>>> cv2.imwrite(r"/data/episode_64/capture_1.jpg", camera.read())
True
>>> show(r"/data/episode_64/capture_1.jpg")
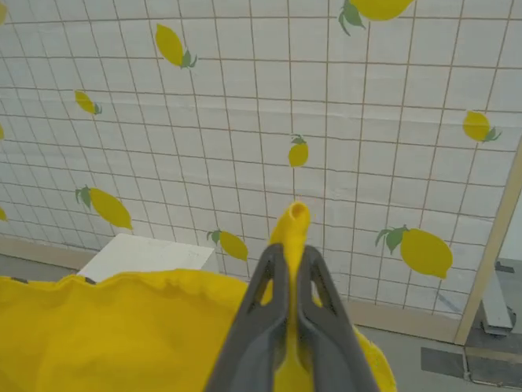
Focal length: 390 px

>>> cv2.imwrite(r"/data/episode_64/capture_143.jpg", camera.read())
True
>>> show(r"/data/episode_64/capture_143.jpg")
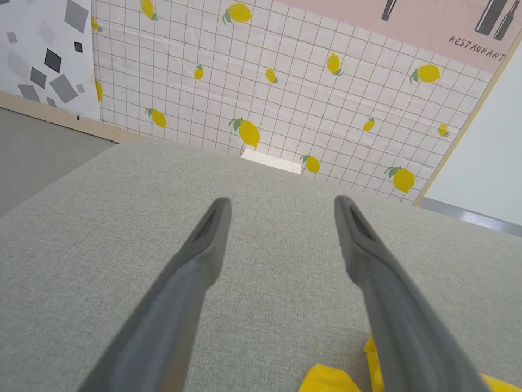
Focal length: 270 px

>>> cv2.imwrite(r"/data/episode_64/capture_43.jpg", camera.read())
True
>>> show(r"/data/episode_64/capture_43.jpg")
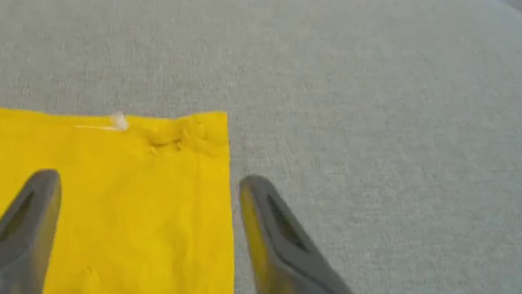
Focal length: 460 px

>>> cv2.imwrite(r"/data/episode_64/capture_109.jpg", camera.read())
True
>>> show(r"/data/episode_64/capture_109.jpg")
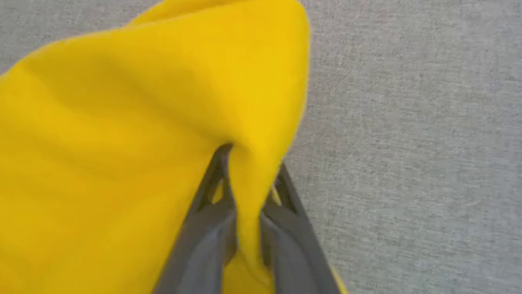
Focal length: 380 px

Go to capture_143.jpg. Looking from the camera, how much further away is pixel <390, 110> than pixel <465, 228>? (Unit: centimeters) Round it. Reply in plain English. Taking pixel <465, 228> as the reference, pixel <390, 110> is farther away by 37 centimeters.
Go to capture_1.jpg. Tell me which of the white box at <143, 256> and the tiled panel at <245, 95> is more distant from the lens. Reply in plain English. In terms of distance to the camera, between the white box at <143, 256> and the tiled panel at <245, 95> the larger belongs to the white box.
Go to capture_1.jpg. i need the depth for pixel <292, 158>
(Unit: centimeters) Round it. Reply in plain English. The z-distance from the camera to pixel <292, 158> is 58 centimeters.
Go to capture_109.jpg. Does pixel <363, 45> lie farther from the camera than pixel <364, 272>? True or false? true
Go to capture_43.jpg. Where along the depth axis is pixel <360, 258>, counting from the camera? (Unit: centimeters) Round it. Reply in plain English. Pixel <360, 258> sits 22 centimeters from the camera.
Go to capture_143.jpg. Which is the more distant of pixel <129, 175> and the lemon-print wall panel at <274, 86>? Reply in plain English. Of pixel <129, 175> and the lemon-print wall panel at <274, 86>, the more remote from the camera is the lemon-print wall panel at <274, 86>.
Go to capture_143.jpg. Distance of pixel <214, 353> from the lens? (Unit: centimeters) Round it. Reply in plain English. The depth of pixel <214, 353> is 21 centimeters.
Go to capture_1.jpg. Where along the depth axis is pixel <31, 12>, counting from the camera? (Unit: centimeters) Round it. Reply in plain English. As far as I can tell, pixel <31, 12> is 60 centimeters from the camera.
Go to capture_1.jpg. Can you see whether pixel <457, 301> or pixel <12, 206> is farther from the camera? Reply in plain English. Given pixel <457, 301> and pixel <12, 206>, the farther one from the lens is pixel <12, 206>.
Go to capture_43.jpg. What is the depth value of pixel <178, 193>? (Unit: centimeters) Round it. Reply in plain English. The camera is separated from pixel <178, 193> by 22 centimeters.
